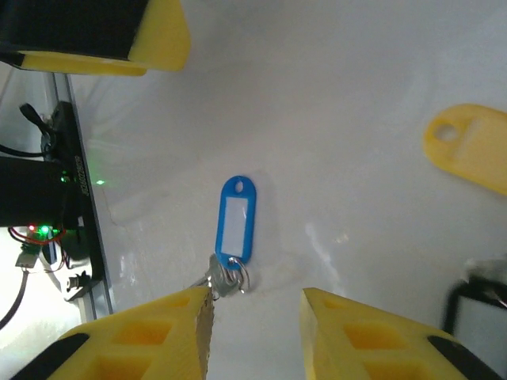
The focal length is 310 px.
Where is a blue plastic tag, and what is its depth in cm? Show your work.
Pixel: (238, 197)
Endpoints: (231, 269), (240, 176)
Size in pixels = √((240 - 231)² + (269 - 176)²) = 93 px
Physical size ≈ 4.9 cm
Distance = focal length · physical size / size in pixels = 310 · 4.9 / 93 = 16.3 cm
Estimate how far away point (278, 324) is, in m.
0.146
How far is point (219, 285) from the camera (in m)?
0.172
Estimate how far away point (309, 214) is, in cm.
13.8
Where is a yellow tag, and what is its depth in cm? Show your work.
Pixel: (465, 138)
Endpoints: (465, 104), (465, 177)
Size in pixels = 177 - 104 = 73 px
Physical size ≈ 2.3 cm
Distance = focal length · physical size / size in pixels = 310 · 2.3 / 73 = 9.8 cm
